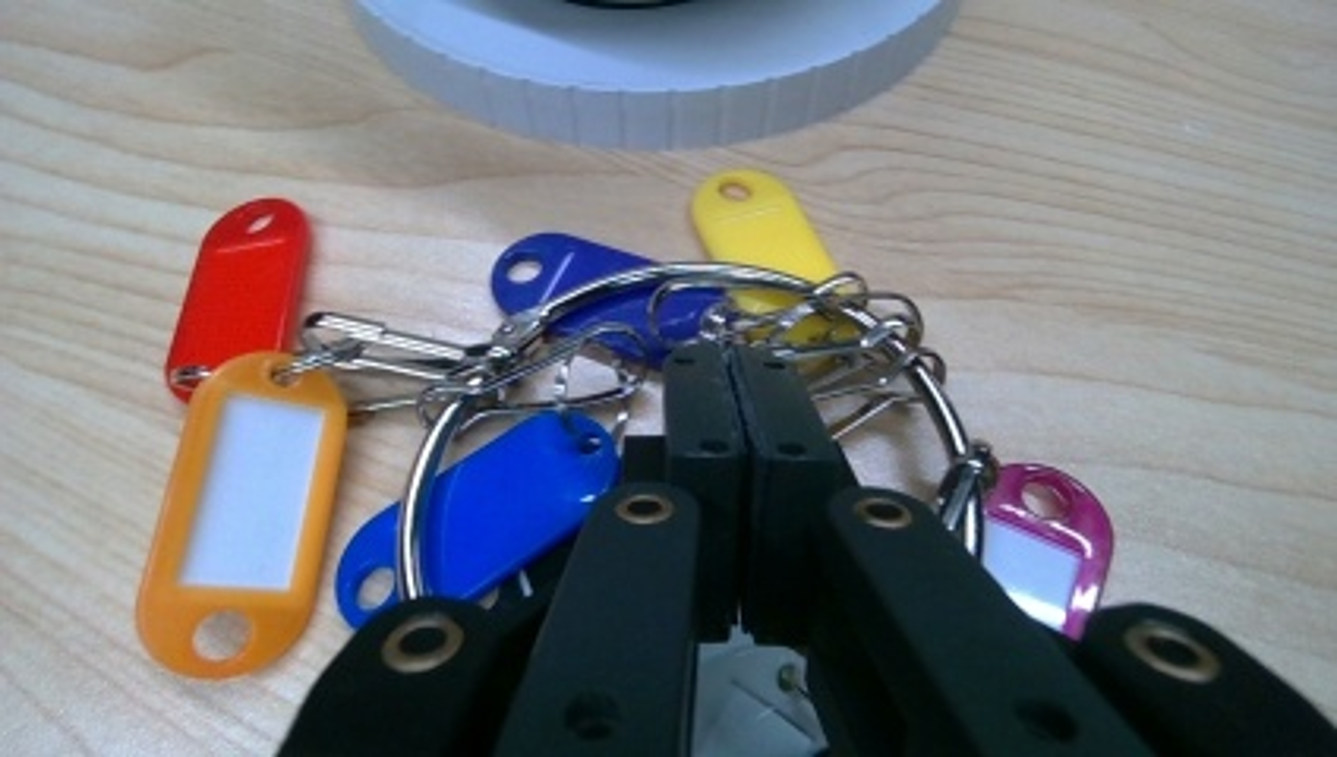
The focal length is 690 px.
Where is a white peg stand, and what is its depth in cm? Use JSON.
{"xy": [704, 70], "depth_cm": 14.0}
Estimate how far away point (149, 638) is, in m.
0.10
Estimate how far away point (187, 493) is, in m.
0.10
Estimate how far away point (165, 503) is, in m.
0.10
